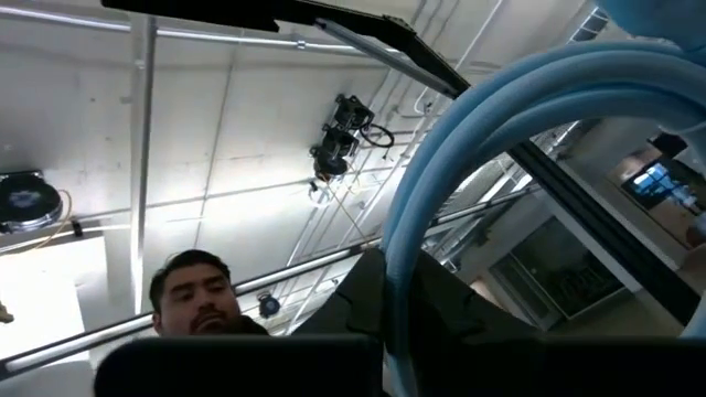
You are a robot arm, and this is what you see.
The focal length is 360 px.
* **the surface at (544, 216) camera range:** 484 cm
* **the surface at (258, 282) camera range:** 301 cm
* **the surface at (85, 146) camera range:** 216 cm
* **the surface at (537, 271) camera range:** 491 cm
